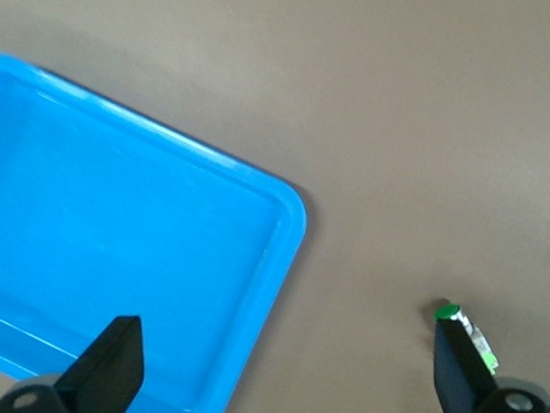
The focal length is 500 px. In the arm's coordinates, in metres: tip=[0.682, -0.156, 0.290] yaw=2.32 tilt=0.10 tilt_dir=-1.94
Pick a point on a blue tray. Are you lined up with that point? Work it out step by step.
Blue tray: at (66, 213)
Spot straight below the gripper: (323, 227)
Offset right in the picture ≈ -0.243 m
Offset up in the picture ≈ 0.015 m
Picture right, in the arm's axes = (cos(yaw), sin(yaw)) = (cos(2.32), sin(2.32)) = (-0.681, 0.732)
Picture up, in the arm's axes = (-sin(yaw), cos(yaw)) = (-0.732, -0.681)
Move = offset right × picture right + offset up × picture up = -0.243 × (-0.681, 0.732) + 0.015 × (-0.732, -0.681) = (0.155, -0.188) m
New position = tip + move = (0.682, -0.156) + (0.155, -0.188) = (0.837, -0.344) m
Distance to move = √(0.155² + (-0.188)²) = 0.244 m
Lined up (within 0.02 m)? 0.244 ≥ 0.02, so no
